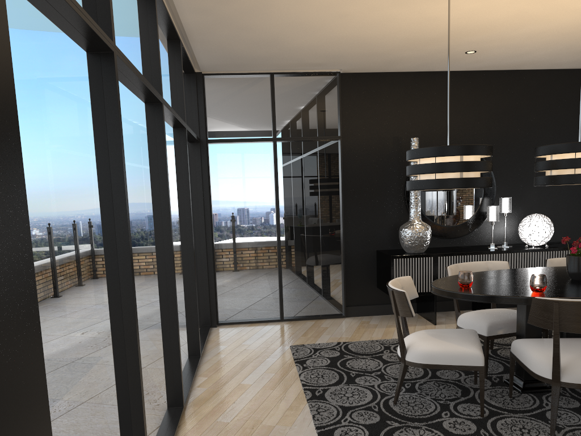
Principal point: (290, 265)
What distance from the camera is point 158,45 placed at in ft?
10.1

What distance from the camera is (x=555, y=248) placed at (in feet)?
17.5

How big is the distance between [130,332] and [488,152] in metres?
2.33

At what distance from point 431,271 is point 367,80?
2204 mm

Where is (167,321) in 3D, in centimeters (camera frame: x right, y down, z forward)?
(-79, 36, 324)

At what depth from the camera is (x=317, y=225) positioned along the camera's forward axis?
5.67 metres

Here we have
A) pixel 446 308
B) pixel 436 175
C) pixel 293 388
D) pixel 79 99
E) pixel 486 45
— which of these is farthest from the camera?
pixel 446 308

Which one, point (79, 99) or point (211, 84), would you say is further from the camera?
point (211, 84)

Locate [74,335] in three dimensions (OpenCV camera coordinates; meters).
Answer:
(-0.69, 0.22, 1.60)

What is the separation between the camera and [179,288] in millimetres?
3799

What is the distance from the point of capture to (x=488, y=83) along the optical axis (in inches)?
222

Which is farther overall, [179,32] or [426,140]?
[426,140]

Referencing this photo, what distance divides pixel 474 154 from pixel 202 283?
3.29m

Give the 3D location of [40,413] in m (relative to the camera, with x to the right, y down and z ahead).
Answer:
(-0.53, 0.31, 1.06)

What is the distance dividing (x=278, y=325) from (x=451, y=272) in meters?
2.18

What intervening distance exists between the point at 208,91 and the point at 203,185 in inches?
39.7

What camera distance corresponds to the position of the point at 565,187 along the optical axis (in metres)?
5.88

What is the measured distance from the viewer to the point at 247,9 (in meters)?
3.57

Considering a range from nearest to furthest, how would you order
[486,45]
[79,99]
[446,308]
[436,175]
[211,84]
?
[79,99] < [436,175] < [486,45] < [211,84] < [446,308]

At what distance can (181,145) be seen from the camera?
4.22 m

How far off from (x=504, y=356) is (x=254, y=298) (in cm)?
269

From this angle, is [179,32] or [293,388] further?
[179,32]

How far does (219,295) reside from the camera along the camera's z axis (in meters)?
5.66
